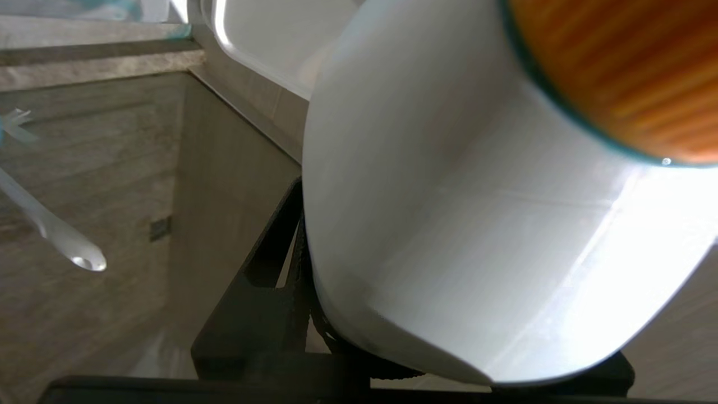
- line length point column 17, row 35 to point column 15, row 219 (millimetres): 358
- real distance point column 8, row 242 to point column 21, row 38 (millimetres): 395
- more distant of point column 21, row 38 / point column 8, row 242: point column 21, row 38
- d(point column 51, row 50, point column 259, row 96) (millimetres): 365
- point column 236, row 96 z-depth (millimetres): 799
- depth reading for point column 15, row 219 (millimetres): 444
